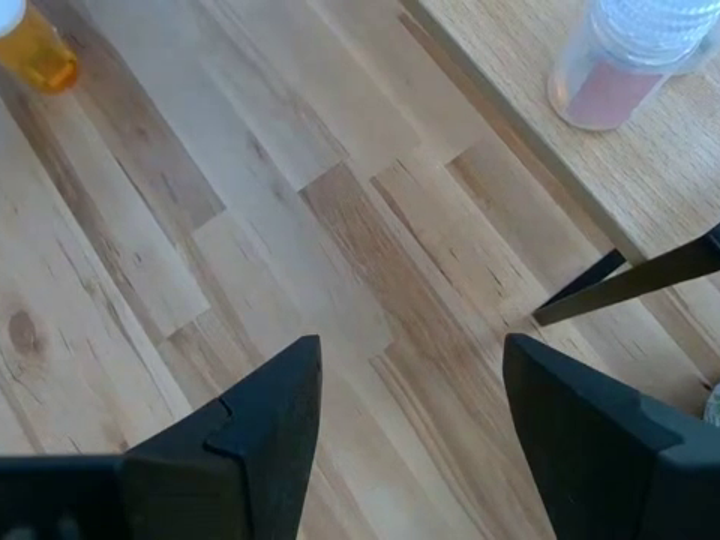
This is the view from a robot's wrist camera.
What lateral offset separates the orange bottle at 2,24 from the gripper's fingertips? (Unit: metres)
0.229 metres left
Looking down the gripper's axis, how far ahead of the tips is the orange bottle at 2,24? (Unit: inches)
around 8.6 inches
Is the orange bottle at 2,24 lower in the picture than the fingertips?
no
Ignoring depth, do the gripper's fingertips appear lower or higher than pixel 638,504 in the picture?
higher
